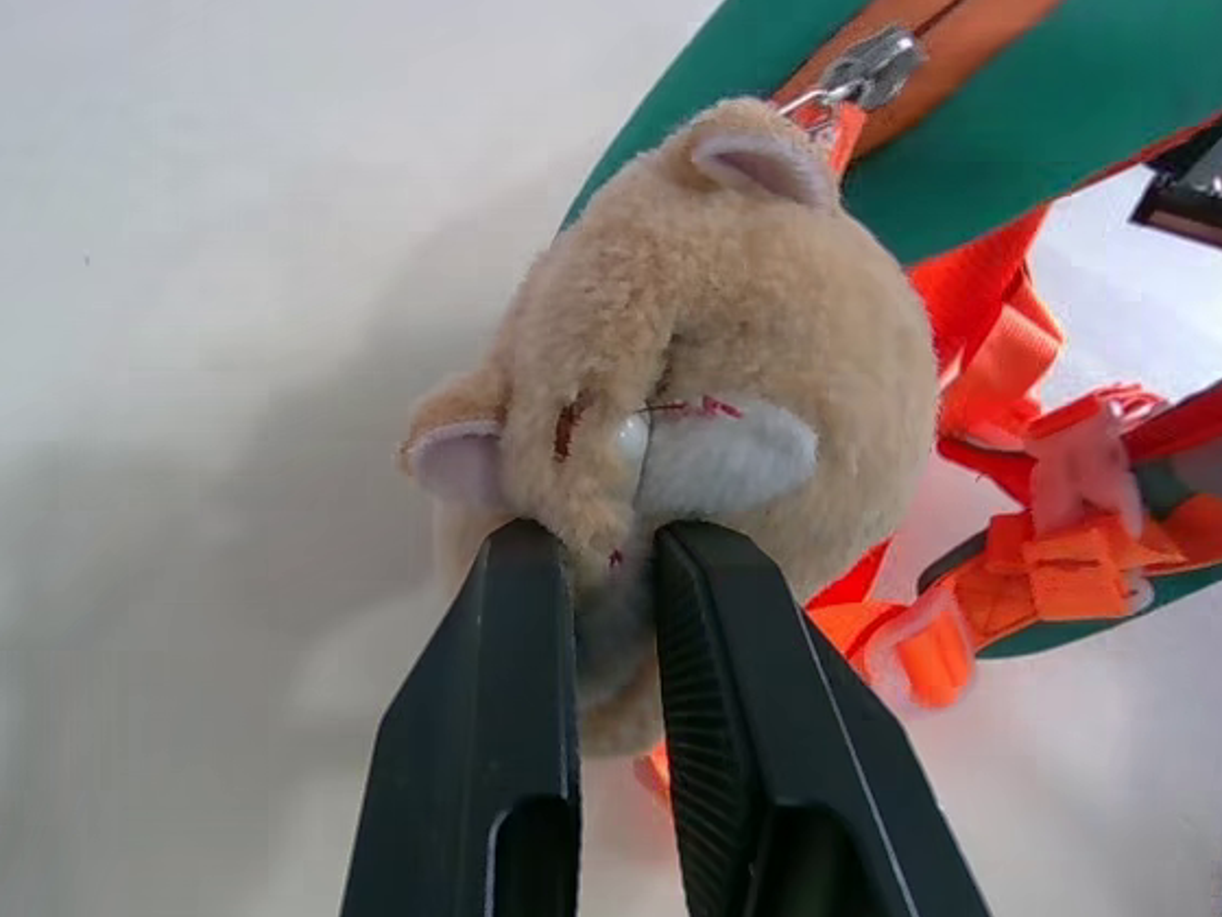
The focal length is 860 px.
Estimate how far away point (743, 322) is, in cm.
8.9
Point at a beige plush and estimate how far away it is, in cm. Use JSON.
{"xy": [710, 354], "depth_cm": 9.0}
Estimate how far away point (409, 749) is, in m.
0.065
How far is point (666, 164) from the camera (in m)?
0.095
